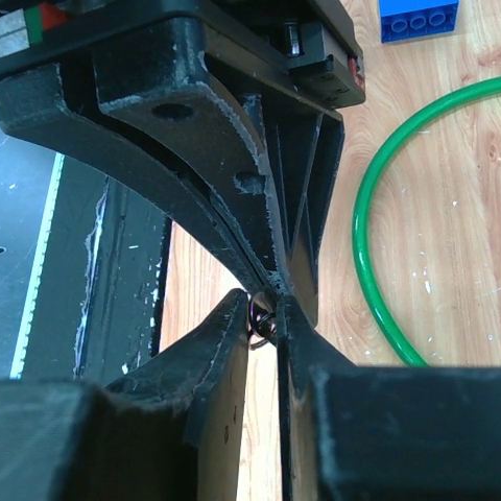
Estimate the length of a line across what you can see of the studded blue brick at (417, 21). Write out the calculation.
Actual size ≈ 6.5 cm
Edge pixels: (381, 21), (455, 21)
Apparent size = 455 - 381 = 74 px
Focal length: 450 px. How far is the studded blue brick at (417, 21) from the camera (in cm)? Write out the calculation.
Depth = focal length * actual size / apparent size = 450 * 6.5 / 74 = 39.5 cm
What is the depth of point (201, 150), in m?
0.100
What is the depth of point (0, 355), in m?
0.390
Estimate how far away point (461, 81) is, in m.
0.379
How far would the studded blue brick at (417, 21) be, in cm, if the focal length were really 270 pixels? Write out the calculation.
Depth = focal length * actual size / apparent size = 270 * 6.5 / 74 = 23.7 cm
